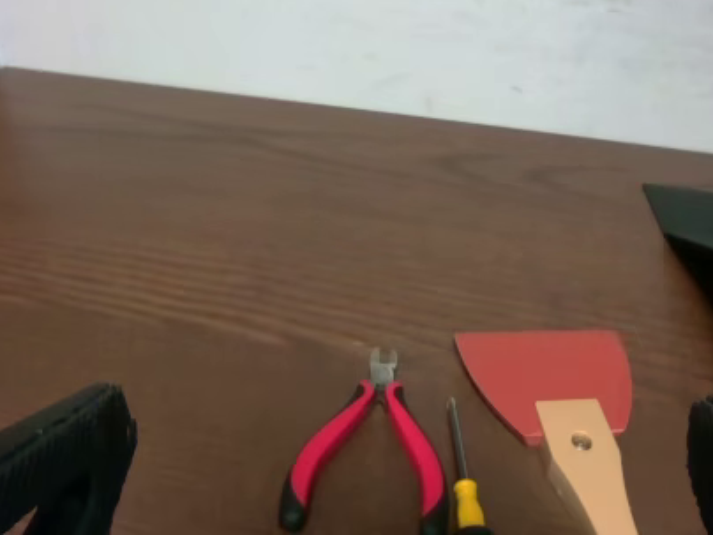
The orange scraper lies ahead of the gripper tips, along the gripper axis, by 6.6 inches.
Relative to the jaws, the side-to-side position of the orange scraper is 2.9 inches right.
